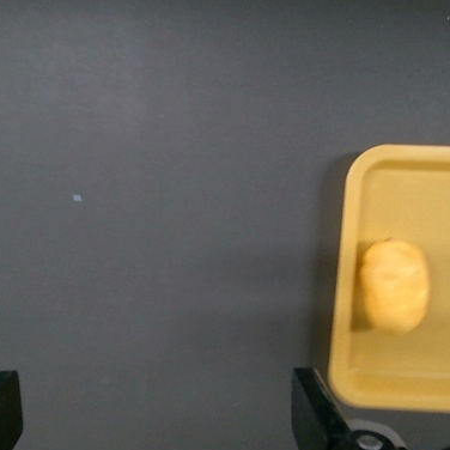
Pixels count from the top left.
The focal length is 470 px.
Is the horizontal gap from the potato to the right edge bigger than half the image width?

no

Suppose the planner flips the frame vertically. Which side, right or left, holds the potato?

right

